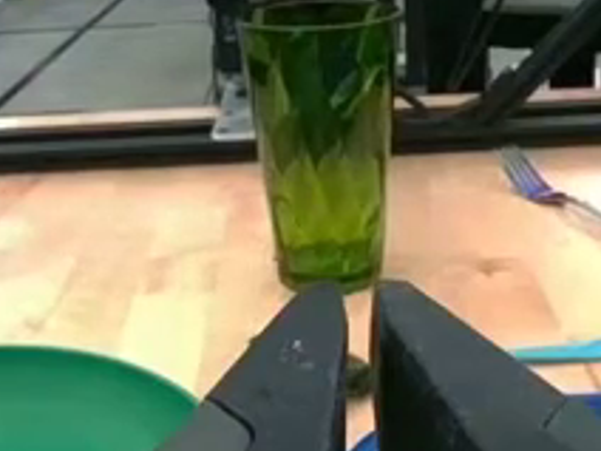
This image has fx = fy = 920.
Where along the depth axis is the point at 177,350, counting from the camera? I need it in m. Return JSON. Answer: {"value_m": 0.497}
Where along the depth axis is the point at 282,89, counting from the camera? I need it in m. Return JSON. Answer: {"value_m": 0.493}
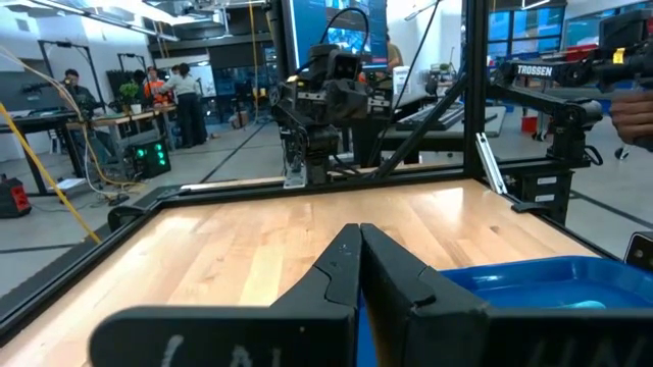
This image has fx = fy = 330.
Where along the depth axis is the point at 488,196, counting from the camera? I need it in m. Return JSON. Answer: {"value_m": 0.667}
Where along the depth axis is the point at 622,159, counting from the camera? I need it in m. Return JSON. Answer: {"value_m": 3.420}
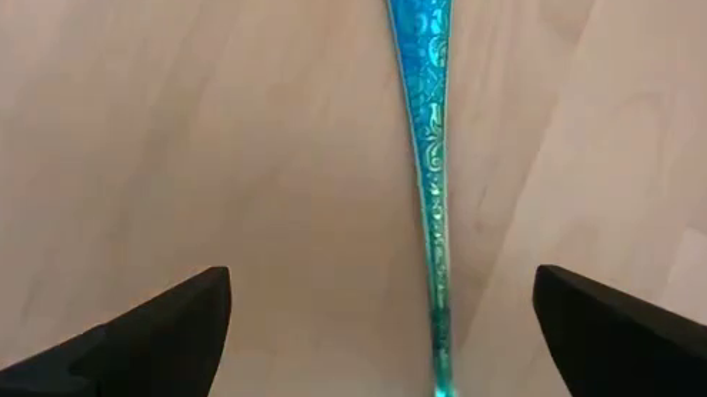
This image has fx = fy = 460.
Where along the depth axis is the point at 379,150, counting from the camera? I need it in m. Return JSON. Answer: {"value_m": 0.130}
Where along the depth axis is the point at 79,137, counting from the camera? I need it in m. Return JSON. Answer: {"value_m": 0.129}
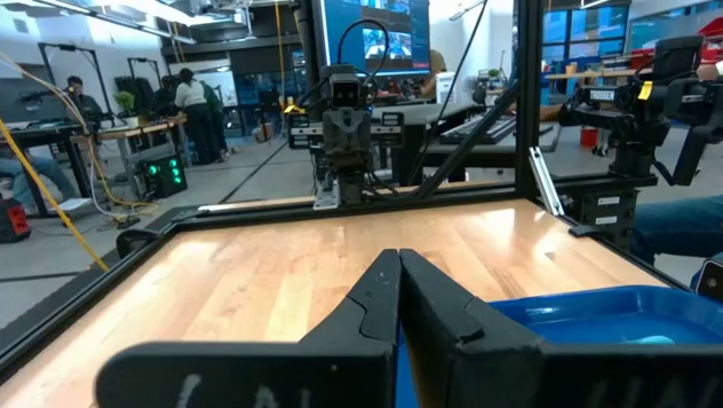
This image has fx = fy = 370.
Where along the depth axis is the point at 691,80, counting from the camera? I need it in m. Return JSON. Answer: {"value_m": 0.510}
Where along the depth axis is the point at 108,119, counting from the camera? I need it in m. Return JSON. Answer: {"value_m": 4.491}
